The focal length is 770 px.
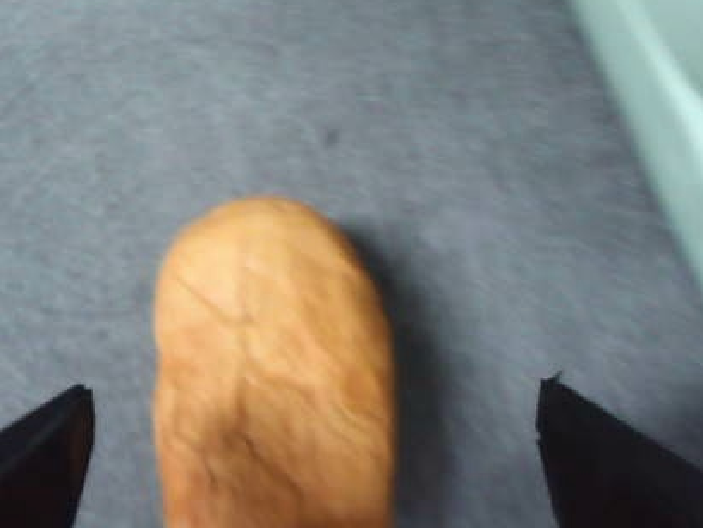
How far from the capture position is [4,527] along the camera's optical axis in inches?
3.69

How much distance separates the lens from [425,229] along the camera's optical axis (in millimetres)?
204

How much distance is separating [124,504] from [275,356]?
0.08m

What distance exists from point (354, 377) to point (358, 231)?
0.226 feet

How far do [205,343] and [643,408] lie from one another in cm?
11.3

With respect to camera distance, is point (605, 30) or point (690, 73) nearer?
point (690, 73)

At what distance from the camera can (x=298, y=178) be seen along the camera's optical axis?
0.680 feet

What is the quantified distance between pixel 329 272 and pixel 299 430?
29 millimetres

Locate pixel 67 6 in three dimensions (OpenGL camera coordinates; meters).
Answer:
(-0.082, 0.075, -0.218)

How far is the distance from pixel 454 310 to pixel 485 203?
0.03m

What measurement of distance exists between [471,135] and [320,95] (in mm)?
42

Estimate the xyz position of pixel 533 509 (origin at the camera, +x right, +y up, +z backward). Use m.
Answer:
(0.043, -0.059, -0.192)

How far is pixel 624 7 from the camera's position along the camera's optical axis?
0.510ft

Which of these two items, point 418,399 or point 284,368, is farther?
point 418,399

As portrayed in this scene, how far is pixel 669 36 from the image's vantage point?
14.7 centimetres

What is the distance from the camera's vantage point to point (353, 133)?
209 mm

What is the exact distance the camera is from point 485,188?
8.07 inches

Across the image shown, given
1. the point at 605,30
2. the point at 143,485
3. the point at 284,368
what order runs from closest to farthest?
the point at 284,368 < the point at 605,30 < the point at 143,485

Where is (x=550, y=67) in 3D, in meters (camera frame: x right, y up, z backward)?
(0.054, 0.053, -0.210)

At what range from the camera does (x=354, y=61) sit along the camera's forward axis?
21.2 centimetres

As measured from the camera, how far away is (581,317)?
19.9 cm

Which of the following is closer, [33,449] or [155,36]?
[33,449]

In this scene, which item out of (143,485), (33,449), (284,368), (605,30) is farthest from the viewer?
(143,485)
